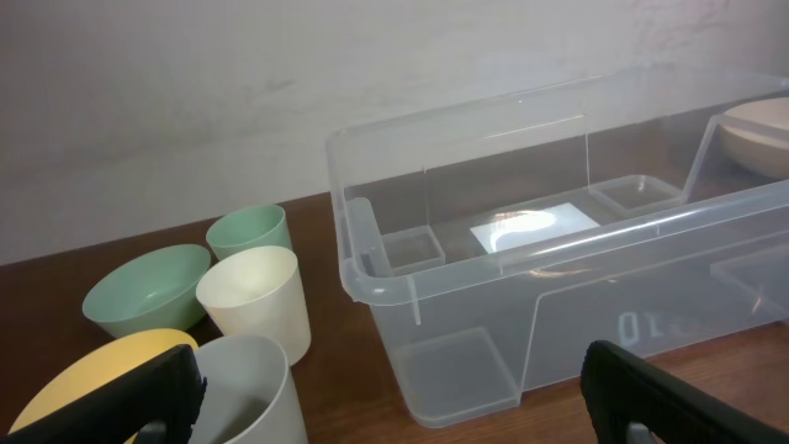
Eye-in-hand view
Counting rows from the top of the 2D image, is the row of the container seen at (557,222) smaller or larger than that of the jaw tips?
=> smaller
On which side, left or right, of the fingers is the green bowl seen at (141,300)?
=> left
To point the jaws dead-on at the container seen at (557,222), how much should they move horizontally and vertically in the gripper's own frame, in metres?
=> 0.179 metres right and 0.122 metres down
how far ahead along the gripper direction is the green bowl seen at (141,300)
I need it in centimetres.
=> 28.0 centimetres
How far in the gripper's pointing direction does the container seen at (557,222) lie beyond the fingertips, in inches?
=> 12.8 inches
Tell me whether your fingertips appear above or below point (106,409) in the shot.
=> above
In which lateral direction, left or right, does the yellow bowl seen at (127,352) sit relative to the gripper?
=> left
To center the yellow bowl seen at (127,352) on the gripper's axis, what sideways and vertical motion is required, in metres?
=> 0.213 metres left and 0.159 metres down
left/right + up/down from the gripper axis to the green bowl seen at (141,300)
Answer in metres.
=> 0.278 metres left and 0.194 metres down
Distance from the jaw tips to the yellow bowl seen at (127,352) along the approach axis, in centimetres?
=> 16.6 centimetres
